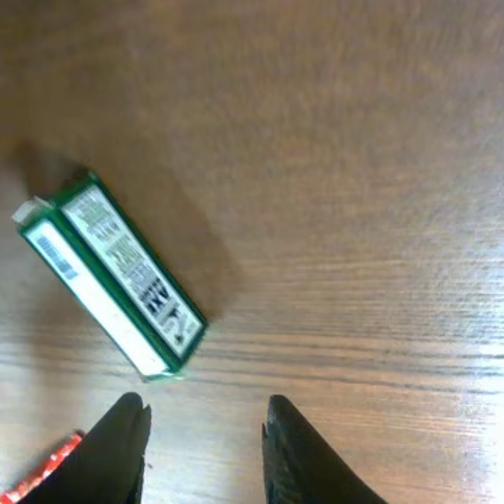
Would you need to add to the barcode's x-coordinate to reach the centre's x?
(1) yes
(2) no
1

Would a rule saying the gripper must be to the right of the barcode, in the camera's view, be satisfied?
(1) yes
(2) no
1

